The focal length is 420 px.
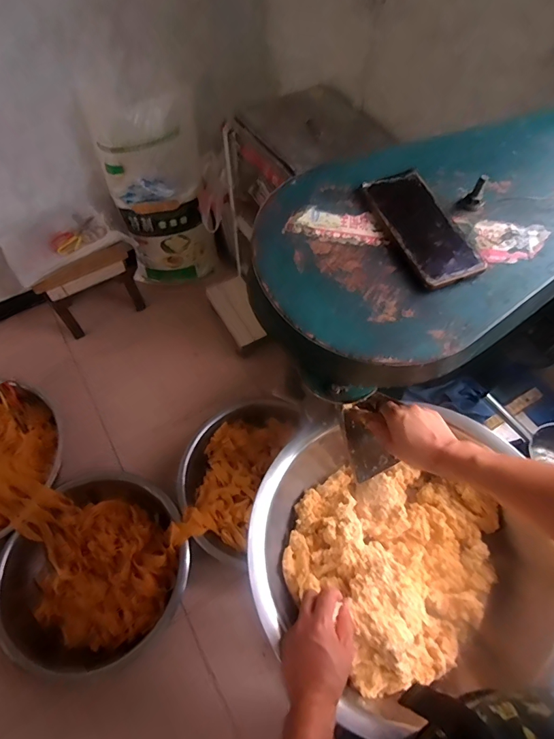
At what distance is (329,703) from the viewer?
47.4 cm

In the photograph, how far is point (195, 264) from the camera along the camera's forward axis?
1.778 m

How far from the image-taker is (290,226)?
1.564ft

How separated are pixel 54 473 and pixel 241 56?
4.942 feet

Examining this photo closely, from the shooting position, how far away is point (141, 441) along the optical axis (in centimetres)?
154.3

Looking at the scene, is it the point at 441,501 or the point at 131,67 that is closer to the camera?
the point at 441,501

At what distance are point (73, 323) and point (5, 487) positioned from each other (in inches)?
26.68

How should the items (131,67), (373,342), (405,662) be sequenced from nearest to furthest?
(373,342), (405,662), (131,67)

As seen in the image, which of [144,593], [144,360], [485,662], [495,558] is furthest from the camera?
[144,360]

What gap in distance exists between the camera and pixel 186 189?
1.593 metres

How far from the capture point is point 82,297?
5.531 feet

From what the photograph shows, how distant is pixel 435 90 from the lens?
1.059 m

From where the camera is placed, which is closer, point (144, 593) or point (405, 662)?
point (405, 662)

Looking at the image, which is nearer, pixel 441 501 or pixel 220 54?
pixel 441 501

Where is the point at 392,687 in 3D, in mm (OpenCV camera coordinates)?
(158, 437, 573)

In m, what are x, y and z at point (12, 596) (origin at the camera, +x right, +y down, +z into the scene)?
(-0.750, 0.644, 1.183)

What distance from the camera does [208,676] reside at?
121.0 cm

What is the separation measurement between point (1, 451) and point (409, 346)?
4.793 ft

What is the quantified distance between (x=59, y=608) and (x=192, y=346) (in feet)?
3.304

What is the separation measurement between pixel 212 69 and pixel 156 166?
370 millimetres

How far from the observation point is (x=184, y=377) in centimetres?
172.0

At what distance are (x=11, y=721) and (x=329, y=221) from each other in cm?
156.4

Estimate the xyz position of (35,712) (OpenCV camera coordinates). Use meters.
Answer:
(-0.712, 1.008, 1.227)
